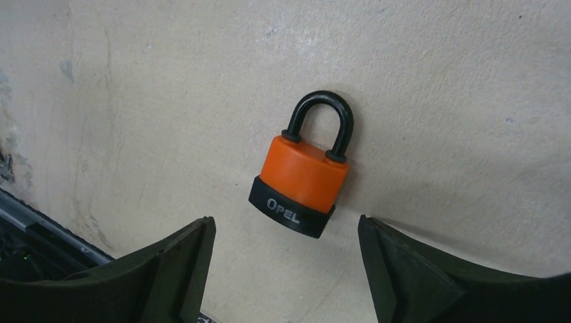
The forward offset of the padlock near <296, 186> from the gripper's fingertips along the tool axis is 11 mm.
